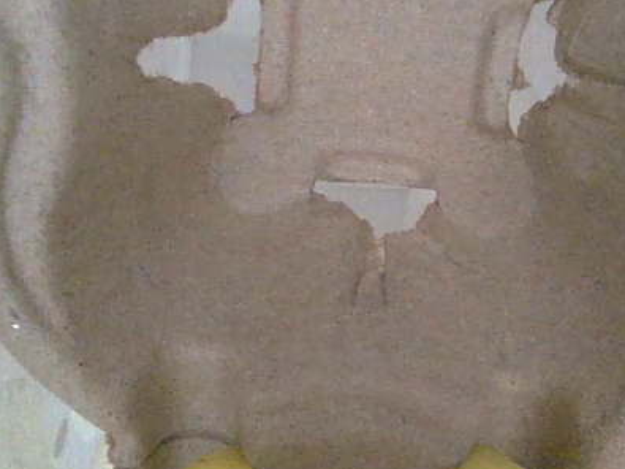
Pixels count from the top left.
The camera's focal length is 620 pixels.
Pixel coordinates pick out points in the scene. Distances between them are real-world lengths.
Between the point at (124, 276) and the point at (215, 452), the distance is 3 centimetres.
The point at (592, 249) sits 9 centimetres from the camera.
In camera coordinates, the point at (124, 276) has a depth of 9 centimetres.
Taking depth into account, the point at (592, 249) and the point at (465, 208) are 2 centimetres apart.
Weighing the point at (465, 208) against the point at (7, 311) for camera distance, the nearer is the point at (7, 311).
